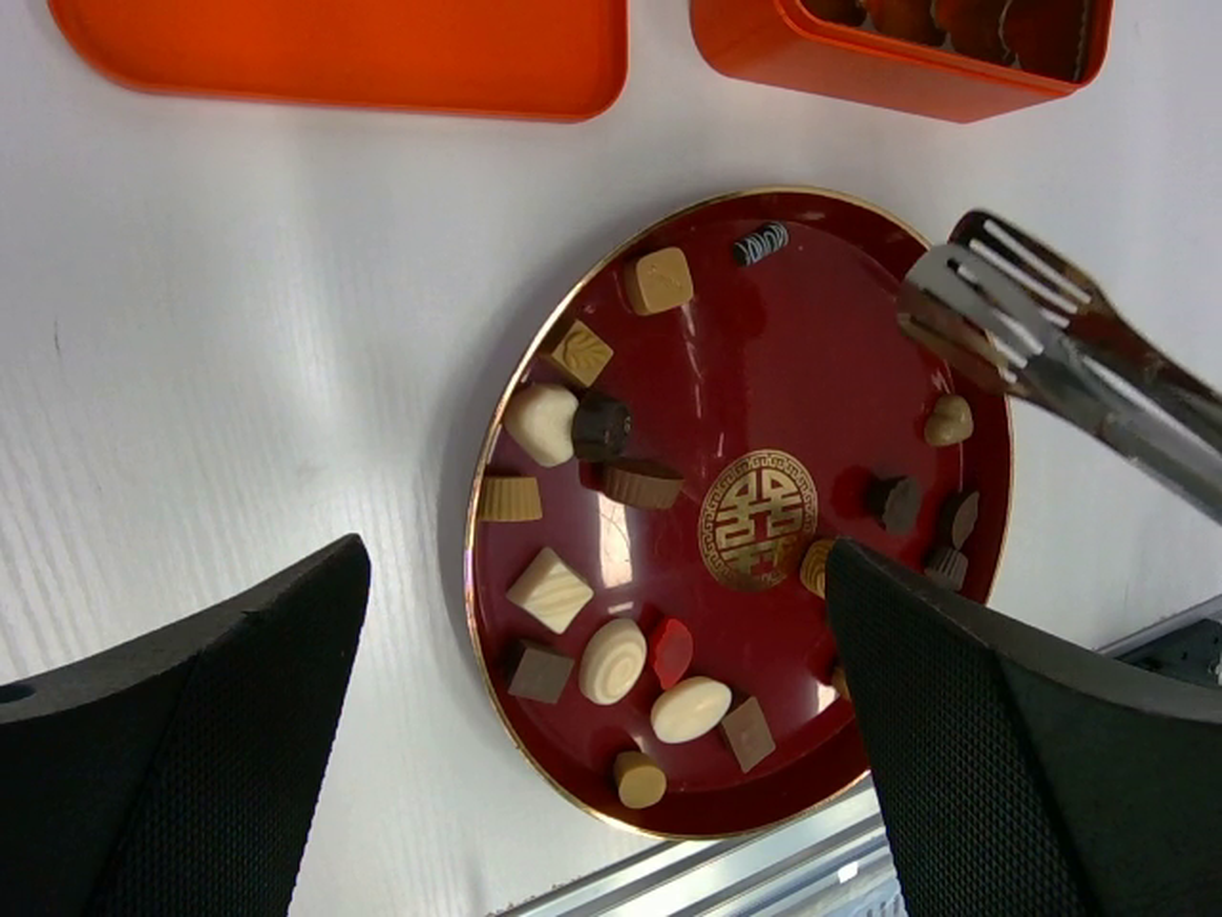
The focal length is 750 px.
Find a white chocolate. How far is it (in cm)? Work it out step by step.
Pixel: (613, 660)
Edge pixels: (587, 695), (638, 627)
Span in the image = √((638 - 587)² + (695 - 627)²) = 85 px
Physical span ≈ 3.7 cm
Depth = focal length × physical span / span in the image = 750 × 3.7 / 85 = 32.6 cm
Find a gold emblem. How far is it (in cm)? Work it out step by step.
Pixel: (760, 505)
Edge pixels: (758, 451), (758, 591)
Span in the image = 591 - 451 = 140 px
Physical span ≈ 6.9 cm
Depth = focal length × physical span / span in the image = 750 × 6.9 / 140 = 37.0 cm
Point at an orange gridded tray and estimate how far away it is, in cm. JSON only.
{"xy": [524, 58], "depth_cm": 28.0}
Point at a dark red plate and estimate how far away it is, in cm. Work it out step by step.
Pixel: (783, 381)
Edge pixels: (547, 776), (920, 237)
Span in the image = √((920 - 547)² + (776 - 237)²) = 655 px
Physical span ≈ 29.2 cm
Depth = focal length × physical span / span in the image = 750 × 29.2 / 655 = 33.4 cm
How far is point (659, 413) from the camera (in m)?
0.33
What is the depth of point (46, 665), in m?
0.25
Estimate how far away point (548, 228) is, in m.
0.30
